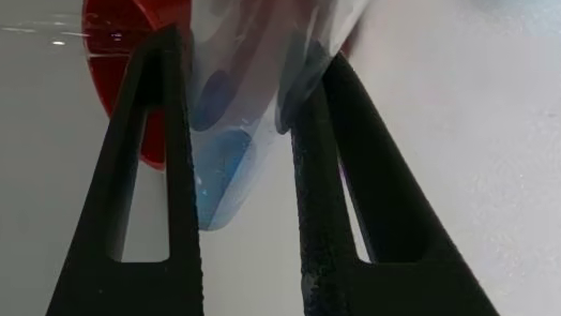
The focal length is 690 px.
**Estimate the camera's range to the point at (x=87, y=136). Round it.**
~47 centimeters

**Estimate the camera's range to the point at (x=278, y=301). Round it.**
~45 centimeters

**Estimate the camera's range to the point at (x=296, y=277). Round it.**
~42 centimeters

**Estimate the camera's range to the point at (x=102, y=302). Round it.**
~8 centimeters

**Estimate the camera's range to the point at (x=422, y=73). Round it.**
~28 centimeters

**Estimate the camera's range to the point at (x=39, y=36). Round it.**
~42 centimeters

